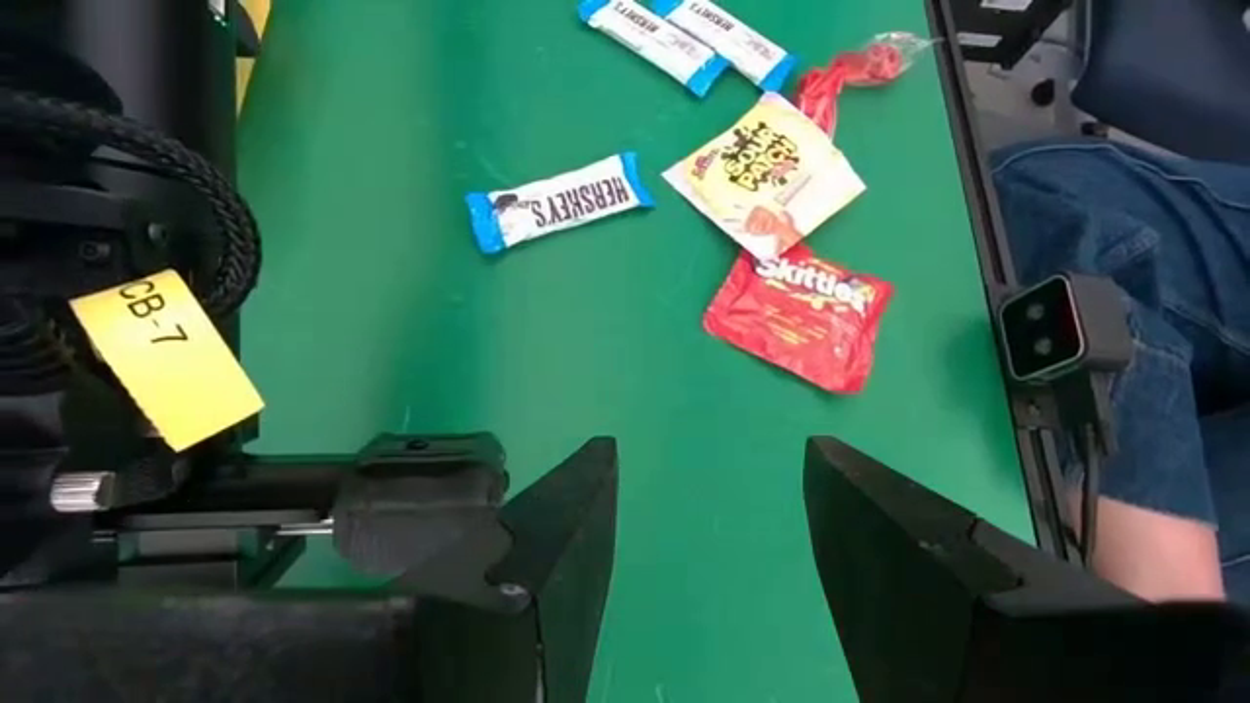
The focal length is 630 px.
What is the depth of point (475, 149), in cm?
34.2
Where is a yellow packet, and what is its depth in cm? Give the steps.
Position in the image: (770, 178)
Opposite edges: (714, 222), (826, 133)
Apparent size = sqrt((826 - 714)**2 + (222 - 133)**2) = 143 px
Actual size ~ 7.9 cm
Distance = focal length * actual size / apparent size = 630 * 7.9 / 143 = 34.8 cm
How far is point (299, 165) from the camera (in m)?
0.327
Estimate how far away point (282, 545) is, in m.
0.150
